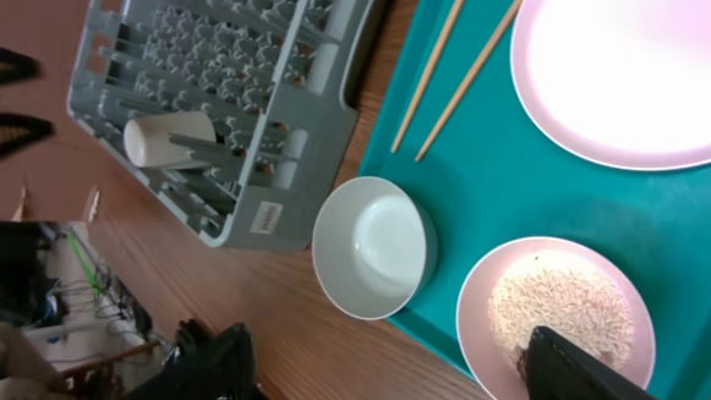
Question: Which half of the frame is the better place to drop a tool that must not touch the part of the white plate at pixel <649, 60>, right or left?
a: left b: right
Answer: a

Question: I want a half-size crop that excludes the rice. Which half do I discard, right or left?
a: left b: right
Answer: b

